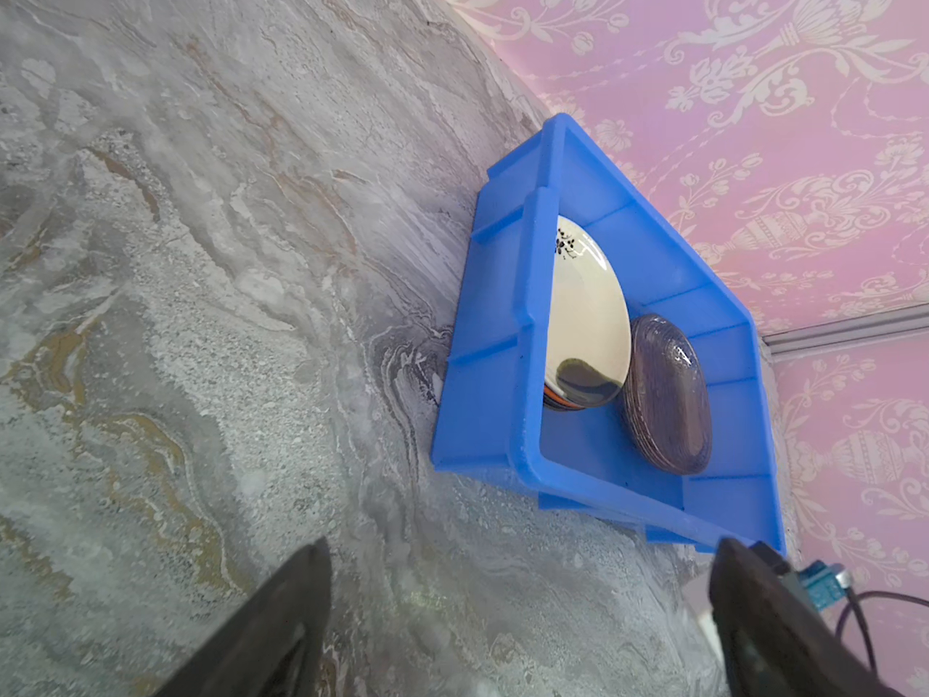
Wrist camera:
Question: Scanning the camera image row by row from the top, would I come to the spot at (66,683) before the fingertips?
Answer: No.

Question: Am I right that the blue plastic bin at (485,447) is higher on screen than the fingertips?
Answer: Yes.

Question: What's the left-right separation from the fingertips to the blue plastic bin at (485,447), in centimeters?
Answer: Should be 1.7 centimeters to the left.

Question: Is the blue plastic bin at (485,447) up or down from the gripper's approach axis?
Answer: Move the gripper down.

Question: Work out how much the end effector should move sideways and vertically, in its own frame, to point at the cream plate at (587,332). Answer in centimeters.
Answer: You'd move 6.1 centimeters to the right and 13.5 centimeters down.

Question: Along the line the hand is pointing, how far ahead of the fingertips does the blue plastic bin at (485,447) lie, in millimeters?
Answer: About 142 millimeters along the axis.

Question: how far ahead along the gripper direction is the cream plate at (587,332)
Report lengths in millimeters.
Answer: About 300 millimeters, forward only.

